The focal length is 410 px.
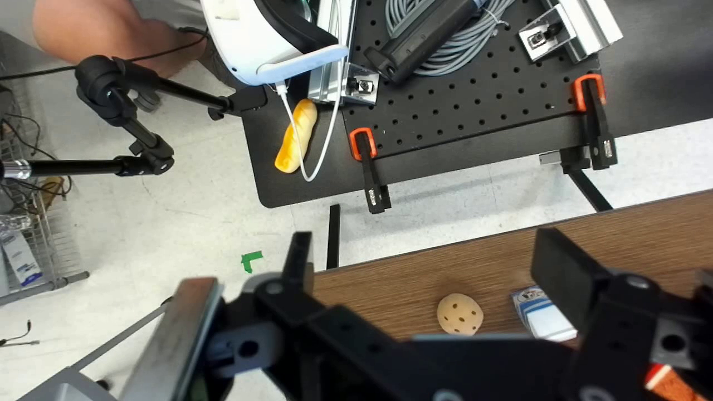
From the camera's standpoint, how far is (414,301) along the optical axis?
0.550 meters

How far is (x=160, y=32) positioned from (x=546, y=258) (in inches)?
38.95

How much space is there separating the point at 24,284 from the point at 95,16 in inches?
39.96

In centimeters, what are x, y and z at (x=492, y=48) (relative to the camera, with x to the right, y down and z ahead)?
(16.6, -18.7, 49.8)

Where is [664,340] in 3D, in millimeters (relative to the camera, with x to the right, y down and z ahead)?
(85, 38, 113)

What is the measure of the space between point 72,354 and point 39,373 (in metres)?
0.173

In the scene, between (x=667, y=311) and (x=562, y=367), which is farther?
(x=667, y=311)

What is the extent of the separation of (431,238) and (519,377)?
124.6 cm

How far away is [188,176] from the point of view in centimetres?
139.7

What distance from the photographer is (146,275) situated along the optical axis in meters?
1.440

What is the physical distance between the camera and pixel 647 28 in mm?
478

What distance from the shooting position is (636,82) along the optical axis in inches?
19.08

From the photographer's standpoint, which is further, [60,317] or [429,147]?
[60,317]

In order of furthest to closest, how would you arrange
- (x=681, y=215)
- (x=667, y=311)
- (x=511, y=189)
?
(x=511, y=189)
(x=681, y=215)
(x=667, y=311)

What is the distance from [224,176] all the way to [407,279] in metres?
0.994

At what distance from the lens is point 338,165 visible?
552mm

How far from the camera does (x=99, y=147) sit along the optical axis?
1.416 meters

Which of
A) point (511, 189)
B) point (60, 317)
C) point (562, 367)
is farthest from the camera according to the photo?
point (60, 317)

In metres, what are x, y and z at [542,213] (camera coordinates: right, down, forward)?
(0.575, 0.036, 1.268)

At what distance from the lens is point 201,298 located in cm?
10.5

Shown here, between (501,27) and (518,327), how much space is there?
37.6 cm

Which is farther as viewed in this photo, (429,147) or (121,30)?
(121,30)

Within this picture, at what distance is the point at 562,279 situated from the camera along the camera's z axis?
14.1 centimetres
